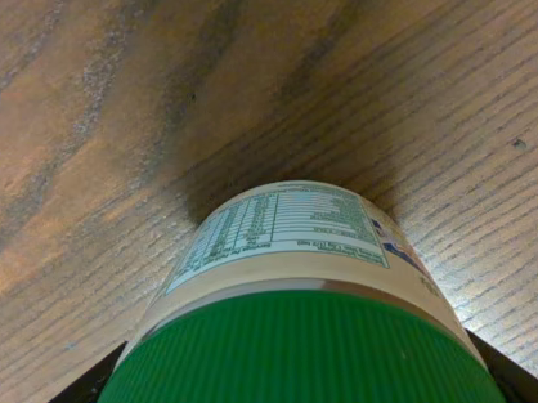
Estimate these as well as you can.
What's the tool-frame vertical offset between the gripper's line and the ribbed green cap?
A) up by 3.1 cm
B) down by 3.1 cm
A
